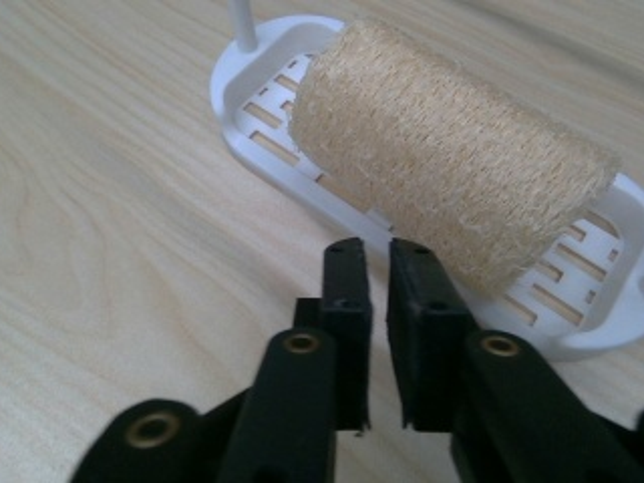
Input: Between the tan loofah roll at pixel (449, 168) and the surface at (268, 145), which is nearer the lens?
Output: the tan loofah roll at pixel (449, 168)
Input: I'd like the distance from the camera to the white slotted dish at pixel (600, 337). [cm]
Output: 11.9 centimeters
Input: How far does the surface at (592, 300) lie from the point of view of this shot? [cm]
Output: 13.8 centimeters
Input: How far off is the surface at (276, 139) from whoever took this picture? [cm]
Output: 16.5 centimeters
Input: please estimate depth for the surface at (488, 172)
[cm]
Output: 10.4 centimeters
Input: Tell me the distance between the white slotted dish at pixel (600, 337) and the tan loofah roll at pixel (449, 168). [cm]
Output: 6.5 centimeters
